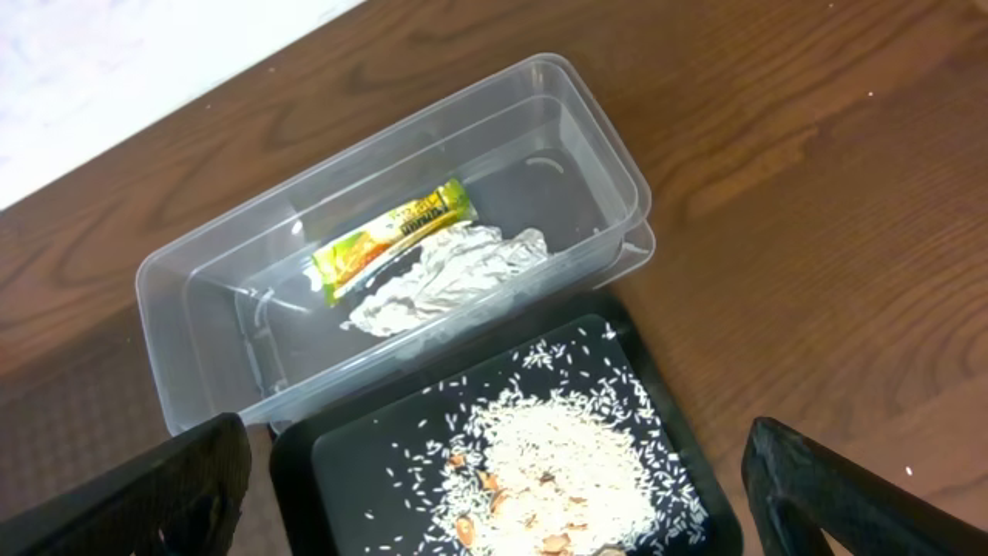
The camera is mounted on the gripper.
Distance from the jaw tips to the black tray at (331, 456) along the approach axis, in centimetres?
In the gripper's forward direction, the gap from the tips to the black tray at (331, 456) measures 21.3 cm.
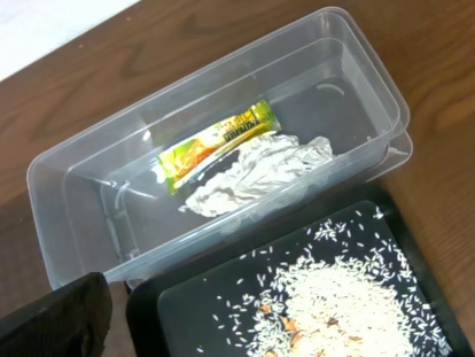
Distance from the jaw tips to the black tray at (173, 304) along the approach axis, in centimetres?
In the gripper's forward direction, the gap from the tips to the black tray at (173, 304) measures 21.3 cm.
